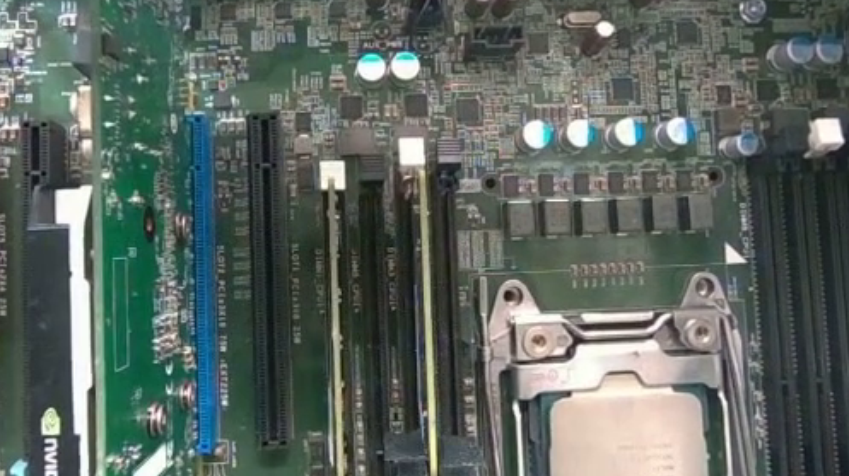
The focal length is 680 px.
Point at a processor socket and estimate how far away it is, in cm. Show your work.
Pixel: (636, 418)
Edge pixels: (550, 456), (708, 456)
Span in pixels = 708 - 550 = 158 px
Physical span ≈ 4.4 cm
Depth = focal length · physical span / span in pixels = 680 · 4.4 / 158 = 18.9 cm
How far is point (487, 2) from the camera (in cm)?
18.8
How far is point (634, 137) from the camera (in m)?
0.189
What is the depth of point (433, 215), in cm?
18.8
